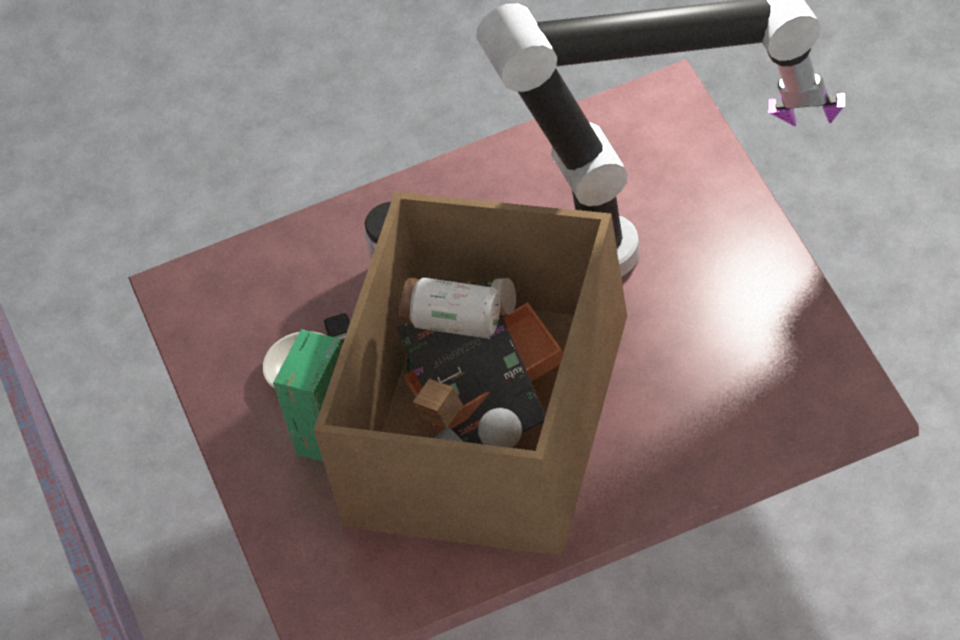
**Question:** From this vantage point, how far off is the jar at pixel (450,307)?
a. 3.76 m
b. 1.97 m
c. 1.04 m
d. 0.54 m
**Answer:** a

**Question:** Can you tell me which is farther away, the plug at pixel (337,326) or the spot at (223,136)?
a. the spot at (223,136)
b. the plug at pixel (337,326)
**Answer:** a

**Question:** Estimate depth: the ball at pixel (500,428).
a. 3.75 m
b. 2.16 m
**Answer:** a

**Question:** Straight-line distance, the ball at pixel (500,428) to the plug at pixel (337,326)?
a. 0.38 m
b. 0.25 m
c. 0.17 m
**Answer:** a

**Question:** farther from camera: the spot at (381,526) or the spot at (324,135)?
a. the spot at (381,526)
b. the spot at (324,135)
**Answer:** b

